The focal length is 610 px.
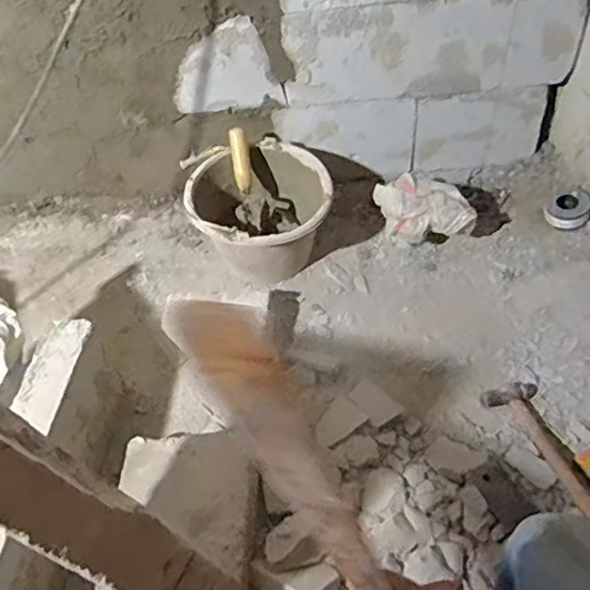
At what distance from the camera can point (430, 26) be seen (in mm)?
1143

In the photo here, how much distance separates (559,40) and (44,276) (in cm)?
119.4

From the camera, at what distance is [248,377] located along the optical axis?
1085 mm

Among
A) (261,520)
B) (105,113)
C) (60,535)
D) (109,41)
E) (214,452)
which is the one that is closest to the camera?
(60,535)

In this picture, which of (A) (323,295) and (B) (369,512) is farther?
(A) (323,295)

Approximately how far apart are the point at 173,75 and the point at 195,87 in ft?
0.167

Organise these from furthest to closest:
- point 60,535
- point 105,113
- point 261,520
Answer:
1. point 105,113
2. point 261,520
3. point 60,535

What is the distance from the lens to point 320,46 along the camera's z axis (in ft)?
3.802

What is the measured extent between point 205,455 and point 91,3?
0.819m

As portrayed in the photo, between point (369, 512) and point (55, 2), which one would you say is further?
point (55, 2)

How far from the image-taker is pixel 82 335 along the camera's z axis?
3.149 feet

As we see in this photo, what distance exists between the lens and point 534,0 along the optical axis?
111.0cm

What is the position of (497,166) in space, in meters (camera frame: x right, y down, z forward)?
(0.478, -0.306, 1.416)

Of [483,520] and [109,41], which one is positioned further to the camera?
[109,41]

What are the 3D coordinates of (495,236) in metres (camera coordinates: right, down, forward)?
(0.436, -0.130, 1.320)

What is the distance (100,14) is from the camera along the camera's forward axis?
42.05 inches

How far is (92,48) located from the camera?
1116 millimetres

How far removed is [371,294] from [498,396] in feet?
1.021

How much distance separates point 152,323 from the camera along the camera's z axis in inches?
46.20

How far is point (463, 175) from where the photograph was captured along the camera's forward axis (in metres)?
1.415

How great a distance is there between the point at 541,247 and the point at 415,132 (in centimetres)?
36.0

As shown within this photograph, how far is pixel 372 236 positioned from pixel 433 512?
597 mm

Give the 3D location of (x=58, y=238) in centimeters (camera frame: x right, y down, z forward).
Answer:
(-54.3, -13.2, 137.5)
